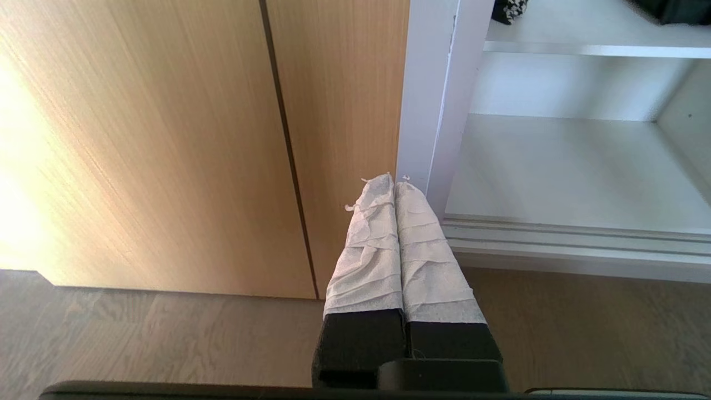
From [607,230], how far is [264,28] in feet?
3.022

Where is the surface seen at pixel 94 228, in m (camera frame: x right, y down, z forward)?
(-0.510, 0.046, 0.698)

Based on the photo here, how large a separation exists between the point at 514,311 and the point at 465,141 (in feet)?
1.773

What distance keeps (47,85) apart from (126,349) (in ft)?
1.906

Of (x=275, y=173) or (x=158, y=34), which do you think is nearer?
(x=158, y=34)

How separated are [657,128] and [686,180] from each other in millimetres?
241

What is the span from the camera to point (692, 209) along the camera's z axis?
0.923 metres

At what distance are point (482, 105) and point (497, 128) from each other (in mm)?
95

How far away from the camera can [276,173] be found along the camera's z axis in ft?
1.822

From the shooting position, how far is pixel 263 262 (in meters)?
0.737

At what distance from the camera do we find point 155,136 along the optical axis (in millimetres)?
521

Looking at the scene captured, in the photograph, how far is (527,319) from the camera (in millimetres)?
813

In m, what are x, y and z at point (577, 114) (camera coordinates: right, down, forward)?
(0.739, -0.301, 1.185)

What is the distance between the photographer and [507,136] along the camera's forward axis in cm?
114.2

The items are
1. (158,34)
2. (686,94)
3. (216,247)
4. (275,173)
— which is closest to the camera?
(158,34)

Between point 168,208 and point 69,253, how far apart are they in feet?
1.108

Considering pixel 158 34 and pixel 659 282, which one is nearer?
pixel 158 34

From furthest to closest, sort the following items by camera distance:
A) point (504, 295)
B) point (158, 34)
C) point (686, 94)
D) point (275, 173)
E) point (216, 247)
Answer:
point (686, 94)
point (504, 295)
point (216, 247)
point (275, 173)
point (158, 34)

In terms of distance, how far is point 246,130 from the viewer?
19.75 inches

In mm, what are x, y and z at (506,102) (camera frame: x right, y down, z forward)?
(499, -339, 1185)

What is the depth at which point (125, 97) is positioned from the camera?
0.477 meters

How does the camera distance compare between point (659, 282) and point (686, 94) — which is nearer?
point (659, 282)

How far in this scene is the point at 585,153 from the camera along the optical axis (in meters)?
1.077
